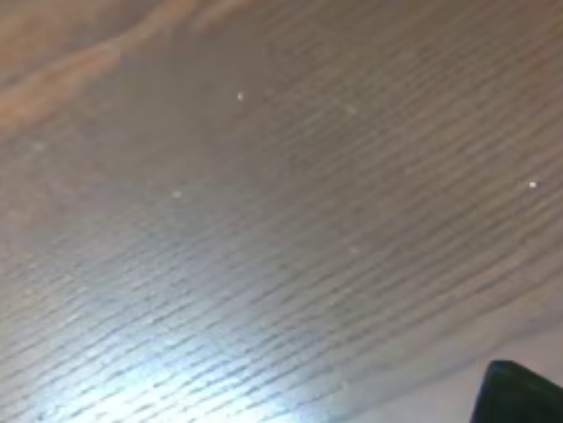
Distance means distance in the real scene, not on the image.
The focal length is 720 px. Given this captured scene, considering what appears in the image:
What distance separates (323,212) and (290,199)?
0.014m

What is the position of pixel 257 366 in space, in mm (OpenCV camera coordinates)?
(-11, 61, 295)

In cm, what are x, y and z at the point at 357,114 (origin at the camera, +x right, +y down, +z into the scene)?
(2.7, -3.7, 28.5)

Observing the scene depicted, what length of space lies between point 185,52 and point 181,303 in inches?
3.87

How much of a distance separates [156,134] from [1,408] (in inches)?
5.08

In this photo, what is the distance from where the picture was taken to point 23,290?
27.8 centimetres

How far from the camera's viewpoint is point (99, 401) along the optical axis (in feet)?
0.948

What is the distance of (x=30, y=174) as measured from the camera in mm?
272

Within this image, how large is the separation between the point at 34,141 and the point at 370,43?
13.4 centimetres

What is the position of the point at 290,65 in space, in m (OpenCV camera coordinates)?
(0.003, -0.055, 0.279)

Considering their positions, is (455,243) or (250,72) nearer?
(250,72)

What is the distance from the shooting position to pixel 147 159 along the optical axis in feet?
0.909

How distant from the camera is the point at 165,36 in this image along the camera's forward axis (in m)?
0.271

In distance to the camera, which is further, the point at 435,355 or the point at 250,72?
the point at 435,355

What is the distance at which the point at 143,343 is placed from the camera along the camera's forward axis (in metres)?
0.288

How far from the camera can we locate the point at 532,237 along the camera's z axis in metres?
0.301

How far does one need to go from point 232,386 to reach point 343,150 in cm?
10.2

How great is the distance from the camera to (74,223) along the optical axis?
0.909 feet

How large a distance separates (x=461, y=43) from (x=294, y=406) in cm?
15.3

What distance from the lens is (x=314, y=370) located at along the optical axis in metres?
0.298

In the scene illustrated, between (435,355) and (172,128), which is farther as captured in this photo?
(435,355)
